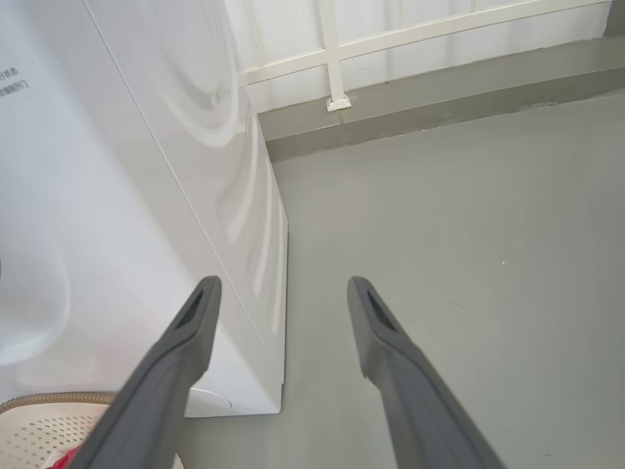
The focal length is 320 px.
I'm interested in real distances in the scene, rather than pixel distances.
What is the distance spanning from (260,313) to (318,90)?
93.6 cm

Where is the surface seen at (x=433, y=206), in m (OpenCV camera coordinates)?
(0.260, -0.058, 0.737)

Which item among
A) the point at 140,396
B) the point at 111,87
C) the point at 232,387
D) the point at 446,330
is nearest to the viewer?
the point at 140,396

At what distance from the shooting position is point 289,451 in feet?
1.303

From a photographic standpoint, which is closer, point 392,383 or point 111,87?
point 392,383

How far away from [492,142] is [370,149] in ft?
1.012

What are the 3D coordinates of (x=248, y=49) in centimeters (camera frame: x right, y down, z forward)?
(-19.7, -56.4, 101.3)

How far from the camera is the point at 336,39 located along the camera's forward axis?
99.5cm

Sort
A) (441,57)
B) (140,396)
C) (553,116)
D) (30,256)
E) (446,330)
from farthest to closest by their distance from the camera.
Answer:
1. (441,57)
2. (553,116)
3. (446,330)
4. (30,256)
5. (140,396)

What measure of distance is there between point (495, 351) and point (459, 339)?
0.047 metres

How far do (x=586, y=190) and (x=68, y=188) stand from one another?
84.0 centimetres

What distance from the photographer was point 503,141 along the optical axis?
0.875 metres

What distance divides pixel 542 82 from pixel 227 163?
3.137ft

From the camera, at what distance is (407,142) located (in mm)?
980

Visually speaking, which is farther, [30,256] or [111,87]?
[30,256]

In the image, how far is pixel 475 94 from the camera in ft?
3.171

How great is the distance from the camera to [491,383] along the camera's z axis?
42.6 centimetres

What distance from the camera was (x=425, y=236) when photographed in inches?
26.44

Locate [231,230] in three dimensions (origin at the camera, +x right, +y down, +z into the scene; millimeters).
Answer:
(-88, -5, 347)

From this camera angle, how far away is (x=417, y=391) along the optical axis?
6.8cm

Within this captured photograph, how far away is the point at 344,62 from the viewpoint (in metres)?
1.110

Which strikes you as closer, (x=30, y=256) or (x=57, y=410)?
(x=30, y=256)

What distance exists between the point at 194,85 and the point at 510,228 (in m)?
0.596
